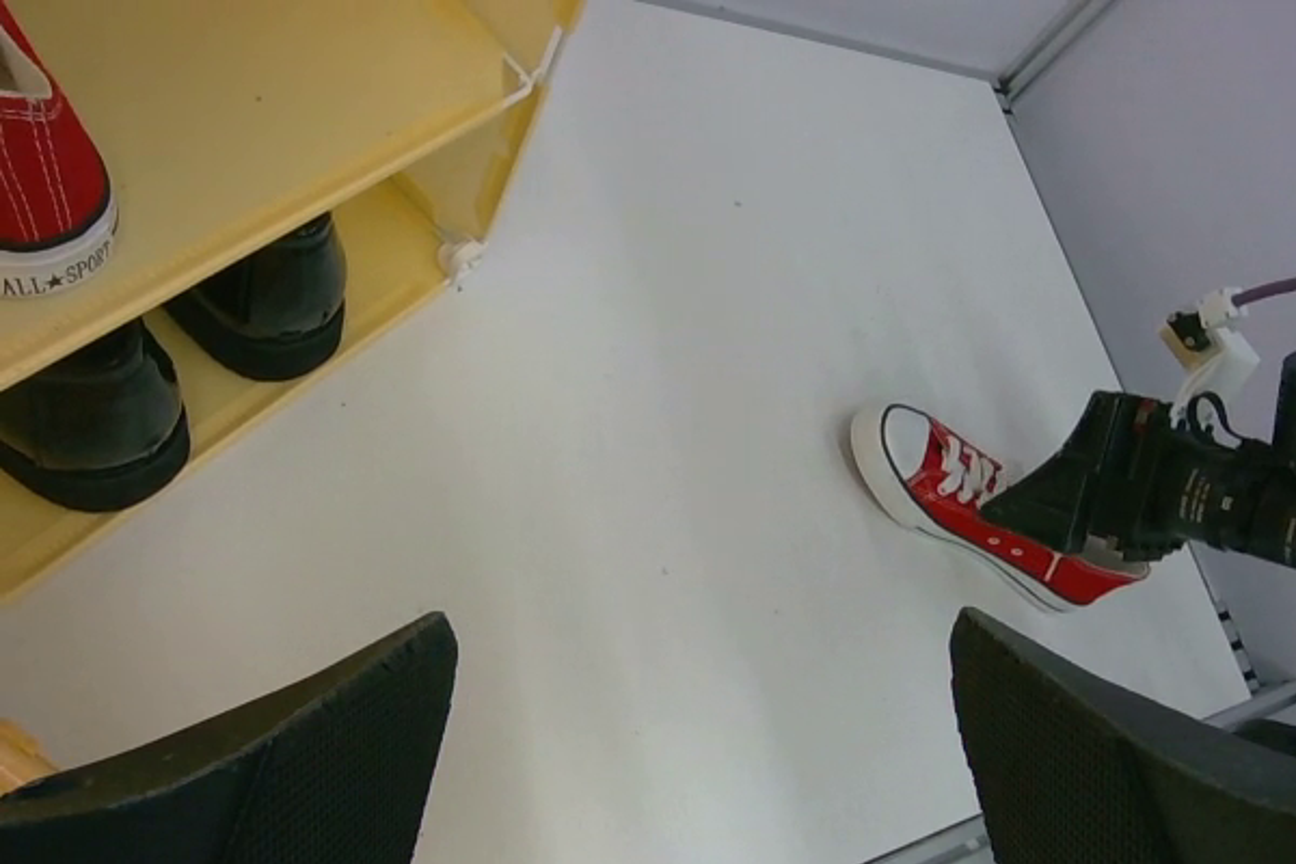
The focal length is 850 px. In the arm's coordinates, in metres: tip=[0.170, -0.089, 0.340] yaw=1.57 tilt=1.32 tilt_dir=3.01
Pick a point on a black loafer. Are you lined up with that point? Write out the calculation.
Black loafer: at (93, 430)
Going straight down, the gripper lands at: (404, 800)
Offset right in the picture: about -0.155 m
Offset up in the picture: about 0.134 m
Picture right, in the arm's axes = (cos(yaw), sin(yaw)) = (cos(1.57), sin(1.57)) = (0.001, 1.000)
Picture up, in the arm's axes = (-sin(yaw), cos(yaw)) = (-1.000, 0.001)
Move = offset right * picture right + offset up * picture up = -0.155 * (0.001, 1.000) + 0.134 * (-1.000, 0.001) = (-0.134, -0.155) m
Goal = tip + move = (0.170, -0.089) + (-0.134, -0.155) = (0.036, -0.244) m
Length of the move = sqrt((-0.134)^2 + (-0.155)^2) = 0.205 m
Lined up (within 0.02 m)? 0.205 >= 0.02, so no
